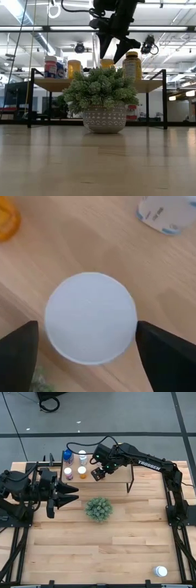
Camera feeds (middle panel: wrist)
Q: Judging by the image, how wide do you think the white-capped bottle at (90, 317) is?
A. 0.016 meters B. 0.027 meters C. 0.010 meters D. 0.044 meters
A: D
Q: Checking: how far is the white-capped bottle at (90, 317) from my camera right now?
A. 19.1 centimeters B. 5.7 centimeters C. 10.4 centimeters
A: C
